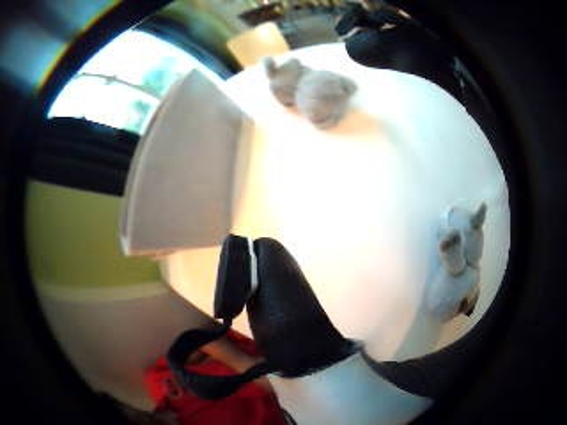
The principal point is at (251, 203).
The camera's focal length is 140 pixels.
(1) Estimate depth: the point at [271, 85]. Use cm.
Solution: 19.9 cm
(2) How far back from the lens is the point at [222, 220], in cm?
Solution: 24.5 cm
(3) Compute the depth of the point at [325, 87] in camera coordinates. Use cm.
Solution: 11.9 cm
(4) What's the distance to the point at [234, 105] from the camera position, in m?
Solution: 0.264 m
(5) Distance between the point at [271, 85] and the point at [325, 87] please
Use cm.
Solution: 12.1 cm
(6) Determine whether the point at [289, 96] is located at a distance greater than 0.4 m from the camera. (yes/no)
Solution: no
